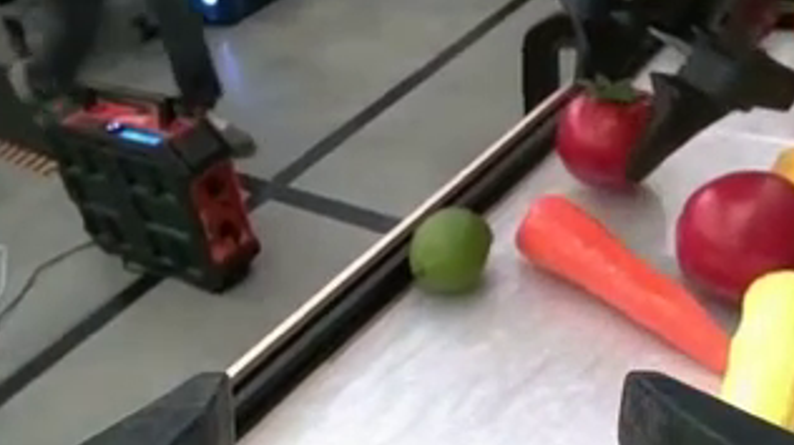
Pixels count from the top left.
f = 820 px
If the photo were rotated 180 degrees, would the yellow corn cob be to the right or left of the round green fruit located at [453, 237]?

left

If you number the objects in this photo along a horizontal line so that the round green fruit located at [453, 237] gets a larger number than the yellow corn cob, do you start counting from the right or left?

right

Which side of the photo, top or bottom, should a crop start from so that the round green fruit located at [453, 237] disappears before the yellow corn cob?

top

